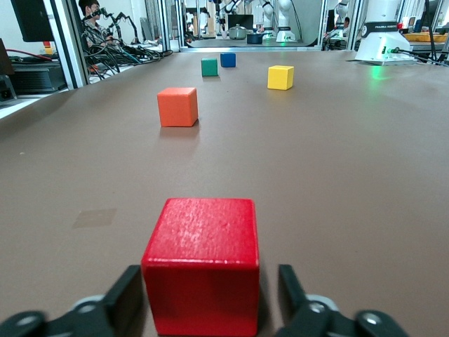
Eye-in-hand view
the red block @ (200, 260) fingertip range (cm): 5.6
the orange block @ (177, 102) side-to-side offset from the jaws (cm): left by 6.3
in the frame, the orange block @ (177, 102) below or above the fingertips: above
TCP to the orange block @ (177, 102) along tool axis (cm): 24.7
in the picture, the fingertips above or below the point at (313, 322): above
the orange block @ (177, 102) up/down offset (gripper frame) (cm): up by 14.3
